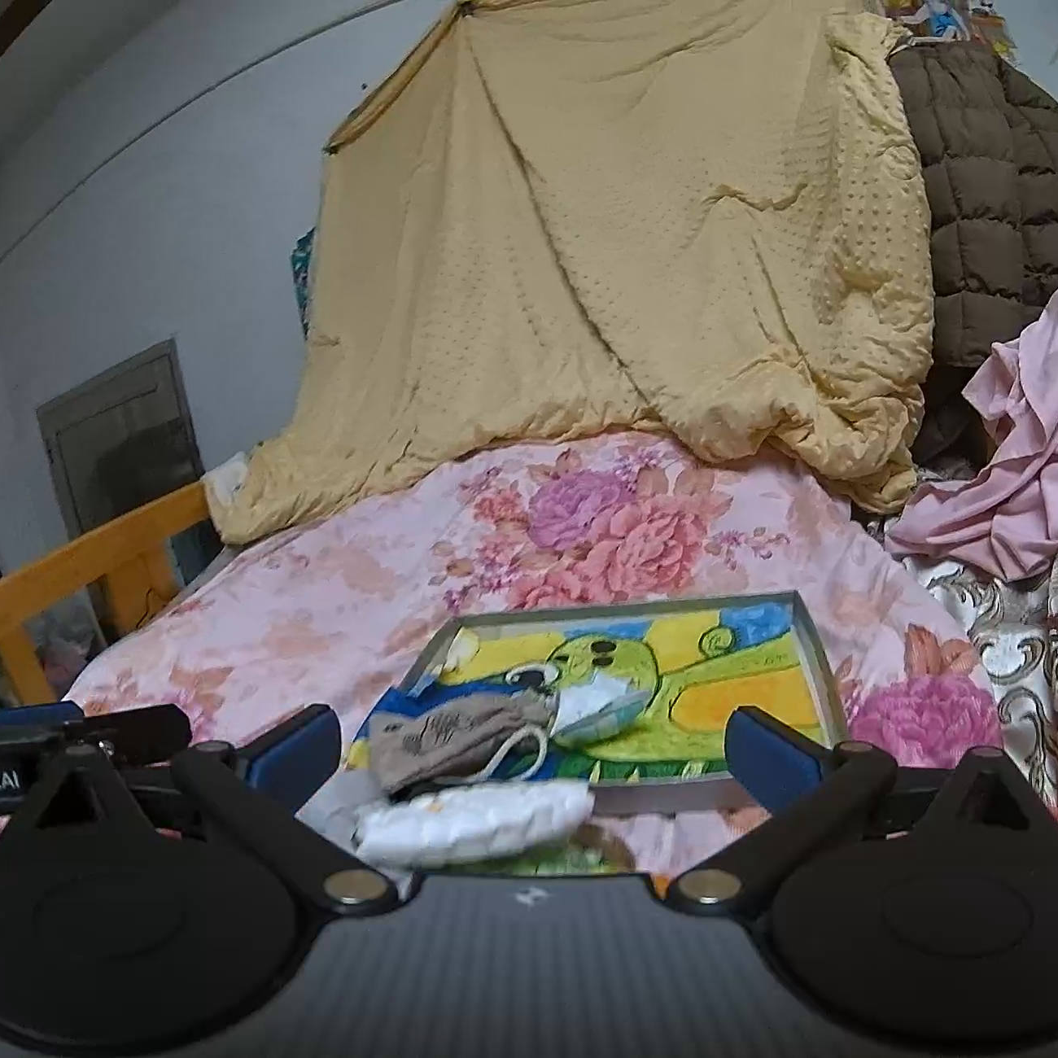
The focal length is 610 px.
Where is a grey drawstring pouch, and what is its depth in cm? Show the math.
Position in the image: (451, 740)
Edge pixels: (369, 755), (551, 719)
Size in pixels = sqrt((551 - 369)^2 + (755 - 719)^2) = 186 px
True size: about 13.4 cm
Depth = focal length * true size / size in pixels = 610 * 13.4 / 186 = 43.9 cm
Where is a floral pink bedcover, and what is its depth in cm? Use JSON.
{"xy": [324, 611], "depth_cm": 62.3}
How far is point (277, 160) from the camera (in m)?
1.17
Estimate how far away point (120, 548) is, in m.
0.65
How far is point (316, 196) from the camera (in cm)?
119.0
